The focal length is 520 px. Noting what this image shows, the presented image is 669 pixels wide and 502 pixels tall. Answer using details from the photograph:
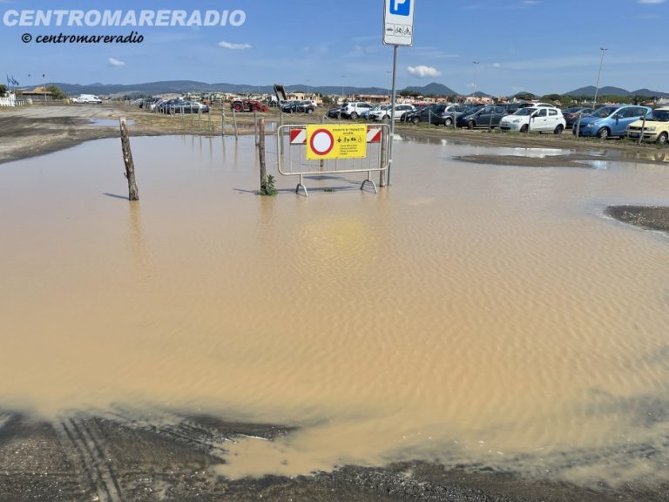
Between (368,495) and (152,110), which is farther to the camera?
(152,110)

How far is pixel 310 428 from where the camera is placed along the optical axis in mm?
3754

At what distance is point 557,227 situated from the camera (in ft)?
30.6

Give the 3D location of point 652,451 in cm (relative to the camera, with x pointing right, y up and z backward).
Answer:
(216, -137, -354)

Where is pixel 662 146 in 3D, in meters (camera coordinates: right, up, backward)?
(15.48, 4.91, -24.55)

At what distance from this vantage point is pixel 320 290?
243 inches

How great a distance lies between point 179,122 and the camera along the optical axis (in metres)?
39.3

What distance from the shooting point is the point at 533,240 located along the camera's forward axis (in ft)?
27.6

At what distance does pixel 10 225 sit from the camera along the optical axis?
30.5 feet

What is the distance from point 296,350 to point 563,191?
34.6 feet

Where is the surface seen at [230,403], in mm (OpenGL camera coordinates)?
(-807, -1178, -4031)

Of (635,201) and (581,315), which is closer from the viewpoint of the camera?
(581,315)

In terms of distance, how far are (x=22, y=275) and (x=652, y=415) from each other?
7.03 meters

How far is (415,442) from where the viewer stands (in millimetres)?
3613

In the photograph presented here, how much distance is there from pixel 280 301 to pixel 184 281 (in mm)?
1432

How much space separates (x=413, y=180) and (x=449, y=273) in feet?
26.4

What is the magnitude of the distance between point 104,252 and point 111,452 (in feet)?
16.0

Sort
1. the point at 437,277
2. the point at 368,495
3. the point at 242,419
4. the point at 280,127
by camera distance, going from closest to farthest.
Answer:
the point at 368,495 → the point at 242,419 → the point at 437,277 → the point at 280,127

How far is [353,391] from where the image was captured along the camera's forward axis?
417cm

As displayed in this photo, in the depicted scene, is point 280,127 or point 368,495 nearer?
point 368,495

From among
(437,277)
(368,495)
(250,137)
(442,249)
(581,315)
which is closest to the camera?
(368,495)

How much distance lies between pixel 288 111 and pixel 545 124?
31.0m

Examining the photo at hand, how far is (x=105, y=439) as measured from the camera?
3592 millimetres
